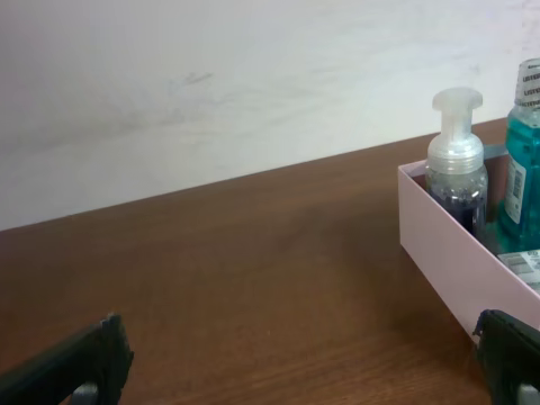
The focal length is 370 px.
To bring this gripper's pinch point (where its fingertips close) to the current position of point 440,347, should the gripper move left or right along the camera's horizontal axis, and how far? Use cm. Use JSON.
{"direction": "right", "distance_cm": 12.3}

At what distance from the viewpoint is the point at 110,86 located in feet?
1.858

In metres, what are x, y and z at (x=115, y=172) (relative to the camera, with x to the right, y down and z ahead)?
(-0.251, -0.049, 0.626)

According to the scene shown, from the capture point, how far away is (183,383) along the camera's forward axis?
0.301 metres

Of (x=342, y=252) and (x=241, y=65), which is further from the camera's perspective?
(x=241, y=65)

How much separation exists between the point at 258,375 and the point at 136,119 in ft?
1.463

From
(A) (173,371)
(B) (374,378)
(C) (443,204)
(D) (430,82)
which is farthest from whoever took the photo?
(D) (430,82)

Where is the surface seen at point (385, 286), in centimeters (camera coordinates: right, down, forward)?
(11.0, 8.0, 33.9)

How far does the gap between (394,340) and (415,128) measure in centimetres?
44.8

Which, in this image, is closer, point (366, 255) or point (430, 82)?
point (366, 255)

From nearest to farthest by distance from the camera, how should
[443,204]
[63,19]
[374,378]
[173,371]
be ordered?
[374,378] < [443,204] < [173,371] < [63,19]

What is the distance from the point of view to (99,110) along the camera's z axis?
581 millimetres

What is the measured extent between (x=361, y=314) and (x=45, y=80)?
0.544 metres

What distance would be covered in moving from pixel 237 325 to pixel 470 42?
0.568 m

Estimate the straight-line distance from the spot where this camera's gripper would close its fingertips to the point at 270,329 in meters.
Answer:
0.246

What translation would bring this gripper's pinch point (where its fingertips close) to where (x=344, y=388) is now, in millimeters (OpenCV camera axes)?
(46, 103, 167)

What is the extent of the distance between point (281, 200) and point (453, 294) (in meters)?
0.292

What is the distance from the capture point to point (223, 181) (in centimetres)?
63.7

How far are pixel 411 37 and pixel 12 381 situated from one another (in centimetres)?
63.3

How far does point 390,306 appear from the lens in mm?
316

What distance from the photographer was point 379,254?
0.379 m

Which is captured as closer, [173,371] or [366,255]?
[173,371]

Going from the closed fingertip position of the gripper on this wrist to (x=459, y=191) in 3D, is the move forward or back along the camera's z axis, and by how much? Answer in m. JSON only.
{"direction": "forward", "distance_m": 0.183}

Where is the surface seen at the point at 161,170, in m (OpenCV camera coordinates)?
(-0.179, -0.053, 0.629)

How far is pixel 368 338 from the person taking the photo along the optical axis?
0.964 ft

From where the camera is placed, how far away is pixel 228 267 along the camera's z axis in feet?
1.378

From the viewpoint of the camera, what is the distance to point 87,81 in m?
0.561
